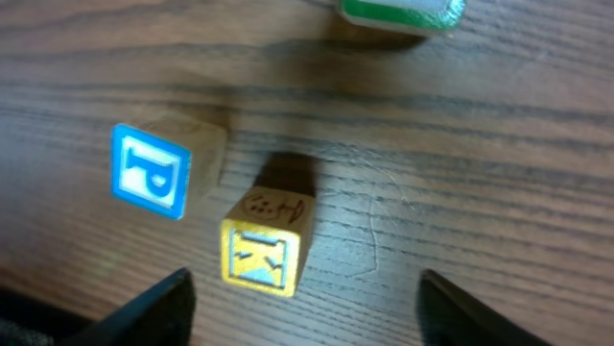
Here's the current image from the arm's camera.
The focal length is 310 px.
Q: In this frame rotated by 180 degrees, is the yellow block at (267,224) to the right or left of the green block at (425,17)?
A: Right.
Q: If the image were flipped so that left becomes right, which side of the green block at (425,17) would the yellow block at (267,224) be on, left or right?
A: Right.
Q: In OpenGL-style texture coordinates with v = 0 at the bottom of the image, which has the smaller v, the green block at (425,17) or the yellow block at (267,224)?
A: The yellow block.
